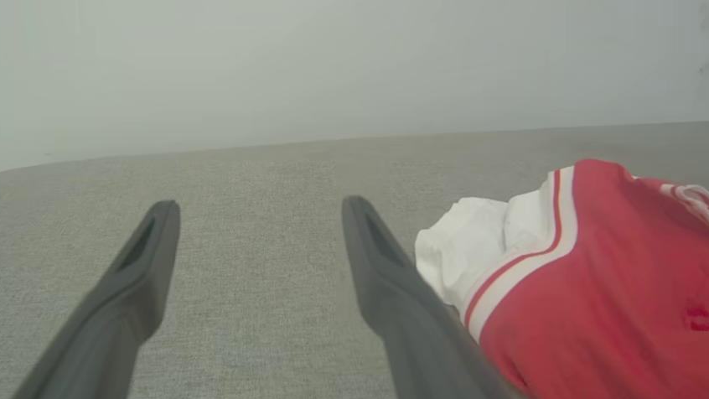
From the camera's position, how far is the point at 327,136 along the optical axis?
0.69 meters

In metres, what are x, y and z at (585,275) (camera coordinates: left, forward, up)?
(-0.116, 0.231, -0.038)

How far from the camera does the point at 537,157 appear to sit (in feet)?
1.50

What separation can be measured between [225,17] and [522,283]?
525 millimetres

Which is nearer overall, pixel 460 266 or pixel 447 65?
pixel 460 266

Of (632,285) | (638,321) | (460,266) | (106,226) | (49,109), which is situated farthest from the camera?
(49,109)

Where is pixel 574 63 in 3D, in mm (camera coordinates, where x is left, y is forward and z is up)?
(-352, 715, 221)

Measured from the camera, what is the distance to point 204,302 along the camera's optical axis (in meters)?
0.26

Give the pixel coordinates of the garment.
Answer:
(634, 312)

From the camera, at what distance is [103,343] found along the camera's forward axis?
62mm

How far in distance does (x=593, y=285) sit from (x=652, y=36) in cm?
68.1

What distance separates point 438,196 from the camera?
38.0cm

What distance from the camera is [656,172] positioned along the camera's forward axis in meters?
0.43

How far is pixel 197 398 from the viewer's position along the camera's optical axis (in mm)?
209

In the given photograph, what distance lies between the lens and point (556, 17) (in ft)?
2.19

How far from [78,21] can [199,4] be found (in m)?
0.18

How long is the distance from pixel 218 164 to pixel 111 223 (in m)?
0.14

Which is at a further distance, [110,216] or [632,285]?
[110,216]
